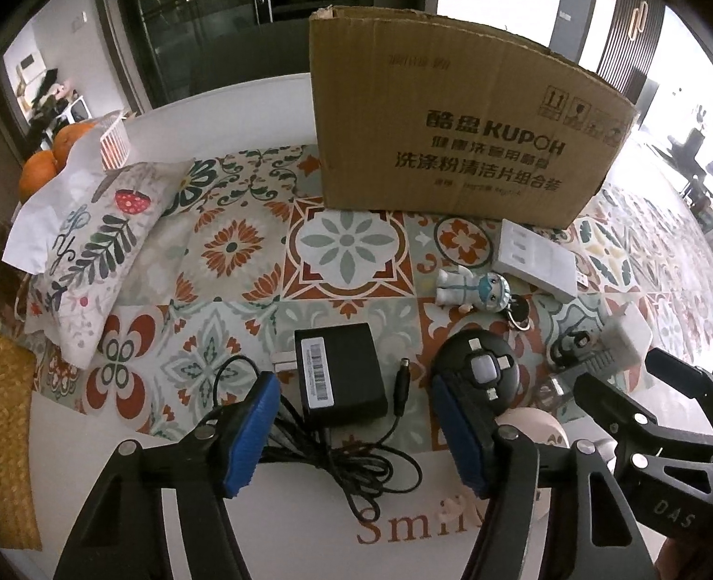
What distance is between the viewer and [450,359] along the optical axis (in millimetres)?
146

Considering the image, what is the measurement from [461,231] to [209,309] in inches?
8.01

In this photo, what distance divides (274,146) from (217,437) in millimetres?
304

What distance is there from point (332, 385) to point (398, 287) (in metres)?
0.088

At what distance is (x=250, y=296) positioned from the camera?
0.629 feet

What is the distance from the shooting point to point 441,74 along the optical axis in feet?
0.394

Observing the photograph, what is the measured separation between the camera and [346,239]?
216 mm

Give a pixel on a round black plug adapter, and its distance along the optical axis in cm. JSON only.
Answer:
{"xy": [479, 373], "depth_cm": 13.8}

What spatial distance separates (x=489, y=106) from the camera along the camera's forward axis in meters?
0.132

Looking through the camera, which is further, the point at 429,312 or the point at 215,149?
the point at 215,149

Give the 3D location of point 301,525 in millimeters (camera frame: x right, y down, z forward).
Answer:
(-31, 132, 120)

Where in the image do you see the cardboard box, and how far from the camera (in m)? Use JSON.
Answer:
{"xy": [451, 125], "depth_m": 0.149}

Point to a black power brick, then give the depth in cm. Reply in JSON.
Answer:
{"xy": [339, 369], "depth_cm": 13.8}

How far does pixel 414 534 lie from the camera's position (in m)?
0.116

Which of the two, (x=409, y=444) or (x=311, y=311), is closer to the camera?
(x=409, y=444)

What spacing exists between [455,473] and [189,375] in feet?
0.589

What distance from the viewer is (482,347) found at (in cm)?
14.8

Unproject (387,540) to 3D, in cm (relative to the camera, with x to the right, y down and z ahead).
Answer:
(1.8, 14.1, 11.5)

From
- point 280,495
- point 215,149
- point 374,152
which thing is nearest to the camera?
point 280,495

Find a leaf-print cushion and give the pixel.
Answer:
[91,251]

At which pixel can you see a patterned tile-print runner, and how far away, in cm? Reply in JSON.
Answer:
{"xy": [349, 247], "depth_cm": 21.2}

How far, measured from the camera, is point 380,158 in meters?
0.179
